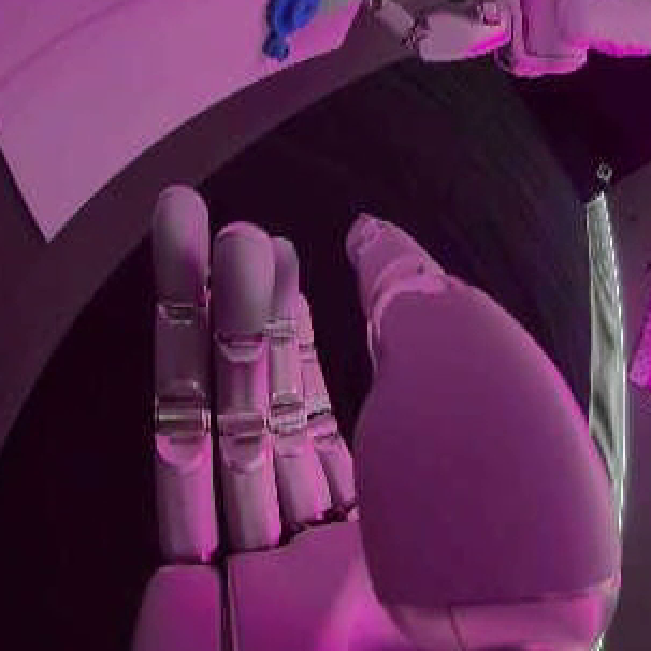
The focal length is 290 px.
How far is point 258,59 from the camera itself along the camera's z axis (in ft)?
0.78

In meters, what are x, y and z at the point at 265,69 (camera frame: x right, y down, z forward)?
(-0.071, -0.214, 0.260)

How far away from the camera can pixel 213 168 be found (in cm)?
32.4

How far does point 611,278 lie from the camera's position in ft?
4.88

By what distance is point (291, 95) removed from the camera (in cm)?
36.3

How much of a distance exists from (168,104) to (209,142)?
10.2 cm

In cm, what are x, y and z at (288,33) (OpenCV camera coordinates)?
(-4.3, -22.0, 22.3)

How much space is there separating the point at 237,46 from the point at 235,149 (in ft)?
0.46

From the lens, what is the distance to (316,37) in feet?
0.94

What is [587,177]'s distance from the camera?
1793 mm

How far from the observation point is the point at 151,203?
0.26 meters

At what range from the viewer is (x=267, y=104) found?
33.3 cm

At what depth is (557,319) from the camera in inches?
49.73

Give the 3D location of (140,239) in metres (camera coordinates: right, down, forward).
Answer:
(-0.201, -0.075, 0.277)

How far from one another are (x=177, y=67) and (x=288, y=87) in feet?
0.70
